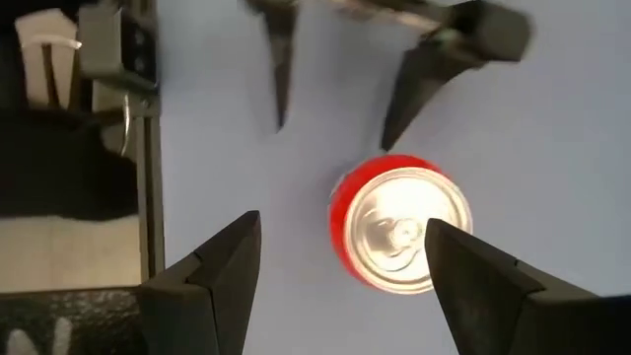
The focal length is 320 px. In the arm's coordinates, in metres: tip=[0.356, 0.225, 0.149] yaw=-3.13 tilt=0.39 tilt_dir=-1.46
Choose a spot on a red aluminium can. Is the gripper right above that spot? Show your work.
Red aluminium can: at (397, 192)
Where the gripper would land: (346, 225)
Error right in the picture ~ 0.021 m
Error up in the picture ~ 0.014 m
Picture right, in the arm's axes = (cos(yaw), sin(yaw)) = (cos(-3.13), sin(-3.13)) = (-1.000, -0.012)
Picture up, in the arm's axes = (-sin(yaw), cos(yaw)) = (0.012, -1.000)
Move = error right * picture right + error up * picture up = 0.021 * (-1.000, -0.012) + 0.014 * (0.012, -1.000) = (-0.021, -0.014) m
Goal = tip + move = (0.356, 0.225) + (-0.021, -0.014) = (0.335, 0.211) m
Length of the move = sqrt((-0.021)**2 + (-0.014)**2) = 0.025 m
Lined up (within 0.02 m)? 0.025 >= 0.02, so no
